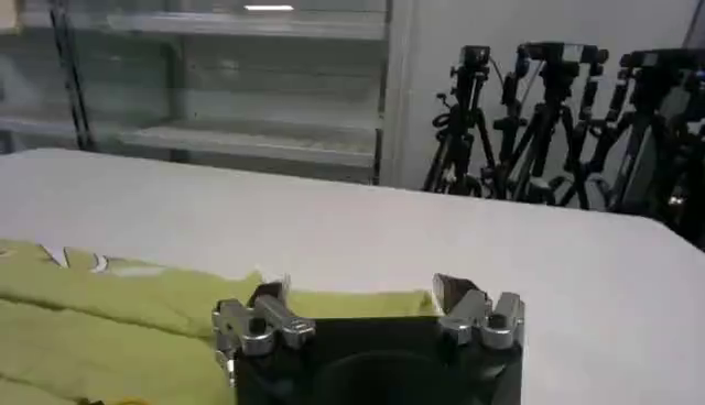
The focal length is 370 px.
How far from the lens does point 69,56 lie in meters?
1.07

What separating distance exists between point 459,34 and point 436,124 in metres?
0.42

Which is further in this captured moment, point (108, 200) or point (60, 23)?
point (60, 23)

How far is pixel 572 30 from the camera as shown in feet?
4.53

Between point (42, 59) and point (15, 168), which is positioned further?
point (42, 59)

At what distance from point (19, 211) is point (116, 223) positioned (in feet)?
0.48

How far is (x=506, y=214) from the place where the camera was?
1.855 feet

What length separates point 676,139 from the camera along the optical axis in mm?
1020

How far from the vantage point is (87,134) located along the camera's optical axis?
3.788 feet

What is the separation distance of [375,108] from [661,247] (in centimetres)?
106.9

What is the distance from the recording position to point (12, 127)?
4.204 feet

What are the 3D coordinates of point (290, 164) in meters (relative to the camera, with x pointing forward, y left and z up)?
(1.502, 0.274, 0.184)

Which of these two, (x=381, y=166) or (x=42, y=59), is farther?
(x=42, y=59)

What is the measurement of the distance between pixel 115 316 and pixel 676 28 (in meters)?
1.89

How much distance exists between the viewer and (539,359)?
0.29 m

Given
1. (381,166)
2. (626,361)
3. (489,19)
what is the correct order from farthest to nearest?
(489,19) → (381,166) → (626,361)

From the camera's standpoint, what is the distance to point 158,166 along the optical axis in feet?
2.31

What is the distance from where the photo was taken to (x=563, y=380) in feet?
0.88

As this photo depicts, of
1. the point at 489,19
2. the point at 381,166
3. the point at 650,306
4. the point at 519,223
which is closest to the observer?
the point at 650,306

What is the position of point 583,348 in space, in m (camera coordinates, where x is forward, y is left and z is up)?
(0.299, -0.188, -0.115)

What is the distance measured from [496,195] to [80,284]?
1129 mm

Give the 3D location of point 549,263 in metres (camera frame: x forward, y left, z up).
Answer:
(0.429, -0.228, -0.064)

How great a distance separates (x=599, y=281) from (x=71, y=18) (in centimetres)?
142.7
